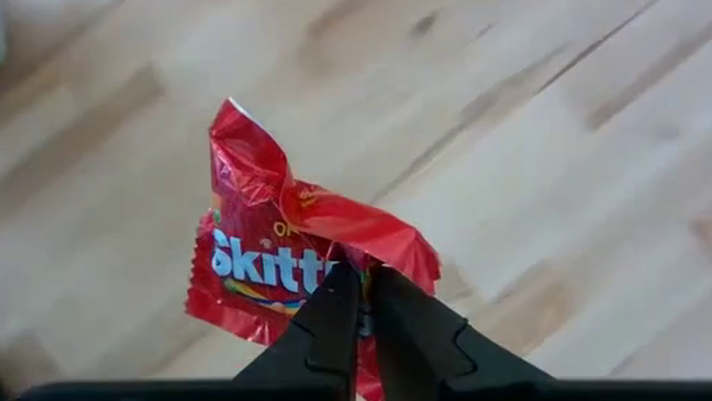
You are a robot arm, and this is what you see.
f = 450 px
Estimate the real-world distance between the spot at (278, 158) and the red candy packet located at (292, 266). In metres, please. Around 0.029 m, point to point.
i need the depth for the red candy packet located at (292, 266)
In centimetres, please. Estimated at 12.0 cm.
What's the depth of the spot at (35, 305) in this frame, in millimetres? It's roughly 277 mm from the lens.
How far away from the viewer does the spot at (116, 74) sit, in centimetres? Somewhere near 29.0 cm.
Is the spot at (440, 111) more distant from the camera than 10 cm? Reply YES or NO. YES.
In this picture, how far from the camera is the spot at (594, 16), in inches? Its depth is about 12.6 in.
